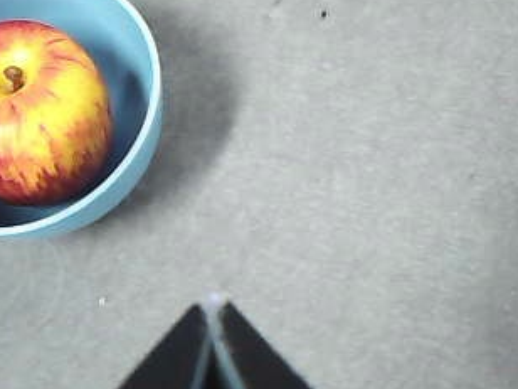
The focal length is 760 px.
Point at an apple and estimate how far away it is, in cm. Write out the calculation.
Pixel: (17, 101)
Endpoints: (19, 21), (19, 202)
Apparent size = 202 − 21 = 181 px
Real size ≈ 7.6 cm
Depth = focal length × real size / apparent size = 760 × 7.6 / 181 = 31.9 cm
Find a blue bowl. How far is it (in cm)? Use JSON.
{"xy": [73, 2], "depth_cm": 34.2}
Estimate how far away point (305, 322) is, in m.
0.312
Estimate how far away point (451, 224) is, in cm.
31.6
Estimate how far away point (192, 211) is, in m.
0.340
